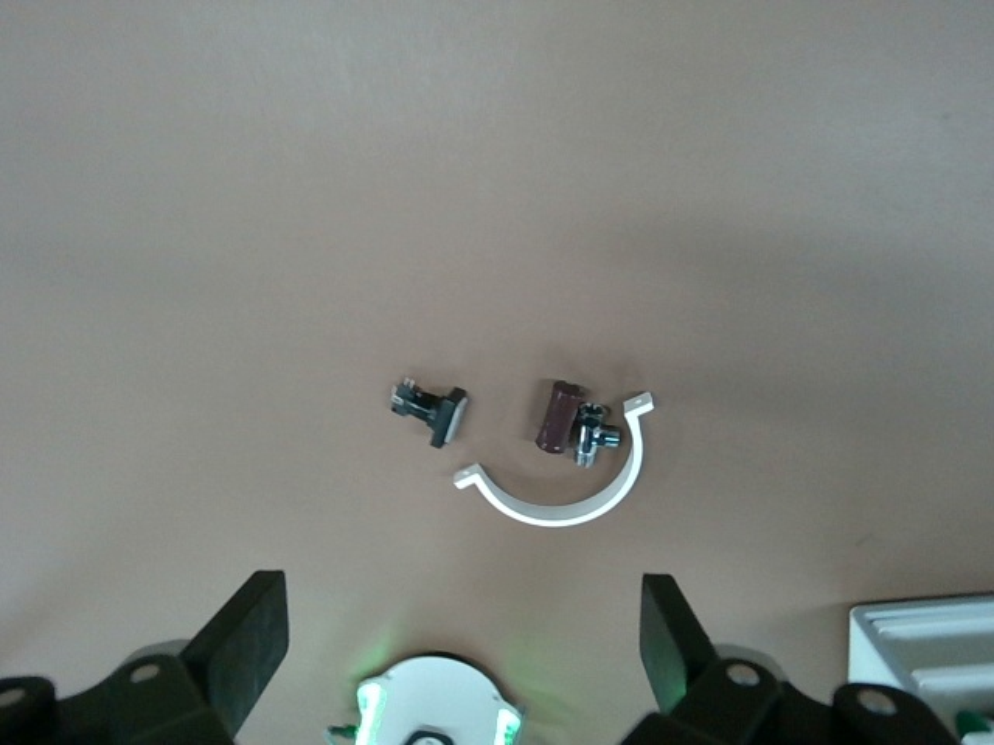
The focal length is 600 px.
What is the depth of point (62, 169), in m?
0.506
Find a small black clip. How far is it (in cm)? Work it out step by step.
Location: (435, 410)
Opposite edges: (390, 407), (460, 420)
Size in pixels = sqrt((460 - 390)^2 + (420 - 407)^2) = 71 px
True size: about 6.6 cm
Depth = focal length * true size / size in pixels = 600 * 6.6 / 71 = 55.8 cm
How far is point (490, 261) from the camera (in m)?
0.510
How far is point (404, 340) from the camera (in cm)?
54.2
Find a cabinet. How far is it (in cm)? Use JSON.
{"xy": [934, 644], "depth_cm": 58.5}
